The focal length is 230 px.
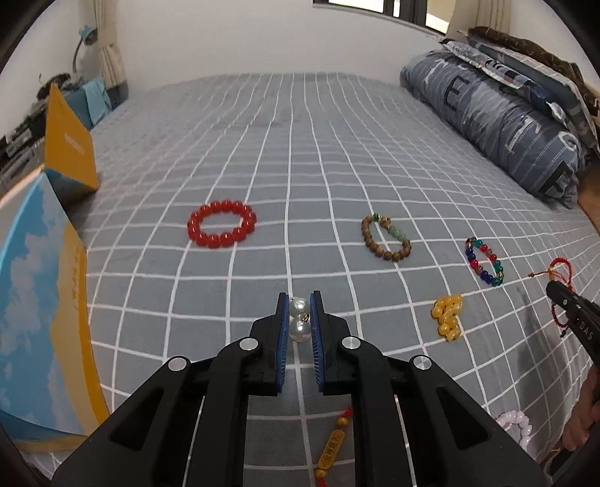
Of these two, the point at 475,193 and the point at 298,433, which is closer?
the point at 298,433

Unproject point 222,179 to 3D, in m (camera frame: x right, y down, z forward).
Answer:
(-0.108, -0.095, 0.306)

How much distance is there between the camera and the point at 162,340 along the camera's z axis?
146mm

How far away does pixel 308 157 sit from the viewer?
36.5 cm

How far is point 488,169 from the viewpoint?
0.439 metres

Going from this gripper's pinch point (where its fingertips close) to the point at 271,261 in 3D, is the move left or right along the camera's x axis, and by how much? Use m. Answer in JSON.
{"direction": "left", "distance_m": 0.023}

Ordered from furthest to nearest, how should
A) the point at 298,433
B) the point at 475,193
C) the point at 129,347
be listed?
1. the point at 475,193
2. the point at 129,347
3. the point at 298,433

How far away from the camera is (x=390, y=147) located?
44.0cm

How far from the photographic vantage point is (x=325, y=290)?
18.4 cm

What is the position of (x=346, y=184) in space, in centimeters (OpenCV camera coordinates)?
(6.6, -8.5, 30.4)

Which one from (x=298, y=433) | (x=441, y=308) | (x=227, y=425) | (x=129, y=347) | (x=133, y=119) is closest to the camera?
(x=227, y=425)

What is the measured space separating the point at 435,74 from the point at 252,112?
752 millimetres

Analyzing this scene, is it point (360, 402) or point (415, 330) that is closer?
point (360, 402)

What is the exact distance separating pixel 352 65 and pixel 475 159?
2.423 ft

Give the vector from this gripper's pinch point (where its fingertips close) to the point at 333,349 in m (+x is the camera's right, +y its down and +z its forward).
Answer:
(0.012, 0.001, -0.057)

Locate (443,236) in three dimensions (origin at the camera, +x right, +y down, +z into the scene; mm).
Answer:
(173, -12, 237)

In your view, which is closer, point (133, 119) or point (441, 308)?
point (441, 308)

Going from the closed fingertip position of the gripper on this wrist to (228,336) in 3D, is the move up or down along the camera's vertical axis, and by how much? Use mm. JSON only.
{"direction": "down", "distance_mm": 32}

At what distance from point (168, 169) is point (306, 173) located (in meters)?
0.234

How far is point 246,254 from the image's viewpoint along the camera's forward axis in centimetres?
20.9

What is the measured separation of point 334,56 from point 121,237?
1.107 metres

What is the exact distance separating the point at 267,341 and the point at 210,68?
3.916ft

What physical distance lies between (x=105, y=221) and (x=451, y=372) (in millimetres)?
421

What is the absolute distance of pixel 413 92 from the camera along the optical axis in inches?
32.29

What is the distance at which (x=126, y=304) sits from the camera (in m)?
0.161

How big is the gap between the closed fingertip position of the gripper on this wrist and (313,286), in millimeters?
57

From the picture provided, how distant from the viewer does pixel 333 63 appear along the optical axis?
2.682 ft
